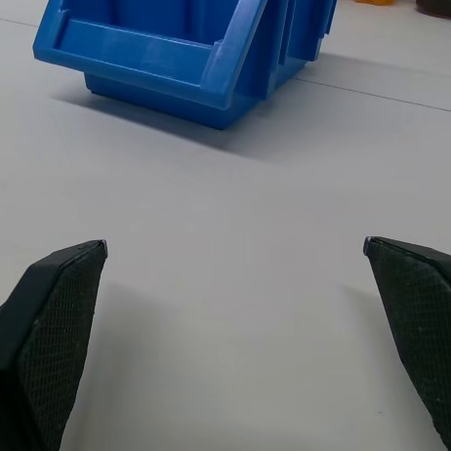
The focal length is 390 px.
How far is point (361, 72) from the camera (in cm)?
27.3
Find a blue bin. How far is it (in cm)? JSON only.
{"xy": [194, 51], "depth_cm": 16.7}
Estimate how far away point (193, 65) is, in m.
0.17
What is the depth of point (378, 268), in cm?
9.5
